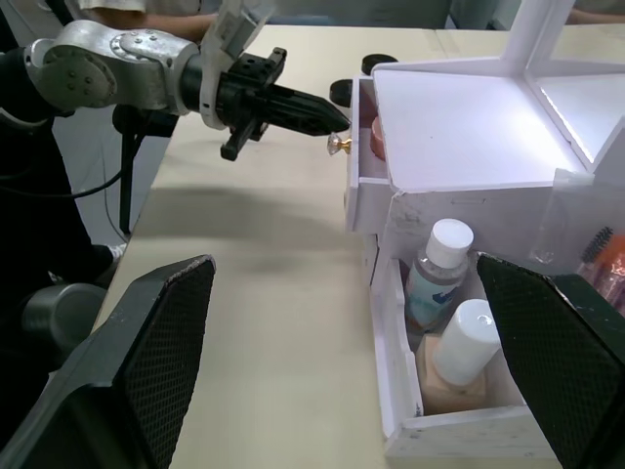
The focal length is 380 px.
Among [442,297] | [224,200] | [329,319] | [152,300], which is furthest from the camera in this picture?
[224,200]

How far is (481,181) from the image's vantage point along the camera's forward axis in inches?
9.16

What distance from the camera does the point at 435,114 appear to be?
0.286 meters

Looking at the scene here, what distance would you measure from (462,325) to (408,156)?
120mm

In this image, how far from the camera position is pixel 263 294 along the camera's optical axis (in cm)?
31.7

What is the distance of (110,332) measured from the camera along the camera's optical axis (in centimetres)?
6.3

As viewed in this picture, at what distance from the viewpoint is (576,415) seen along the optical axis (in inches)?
2.62

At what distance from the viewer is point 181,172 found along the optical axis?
0.419m

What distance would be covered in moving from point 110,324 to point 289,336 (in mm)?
238

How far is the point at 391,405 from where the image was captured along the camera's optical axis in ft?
0.791

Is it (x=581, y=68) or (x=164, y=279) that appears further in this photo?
(x=581, y=68)

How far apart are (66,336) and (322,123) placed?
1.183 feet

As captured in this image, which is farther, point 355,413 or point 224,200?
point 224,200

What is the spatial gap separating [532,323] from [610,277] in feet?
0.639

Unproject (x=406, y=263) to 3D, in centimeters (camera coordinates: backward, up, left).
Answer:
(-26.8, -2.2, -6.5)

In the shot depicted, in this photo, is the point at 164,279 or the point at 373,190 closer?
the point at 164,279

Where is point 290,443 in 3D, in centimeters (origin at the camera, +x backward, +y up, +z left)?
(-24.5, -13.6, 1.5)

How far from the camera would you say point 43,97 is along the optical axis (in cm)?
32.3

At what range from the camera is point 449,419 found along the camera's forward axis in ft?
0.600

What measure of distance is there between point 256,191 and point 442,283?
0.754ft

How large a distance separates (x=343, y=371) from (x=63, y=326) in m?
0.328

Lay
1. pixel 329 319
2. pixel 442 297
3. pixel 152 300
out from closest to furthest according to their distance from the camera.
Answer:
pixel 152 300, pixel 442 297, pixel 329 319

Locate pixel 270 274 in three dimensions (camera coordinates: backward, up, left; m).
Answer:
(-0.330, -0.036, 0.037)
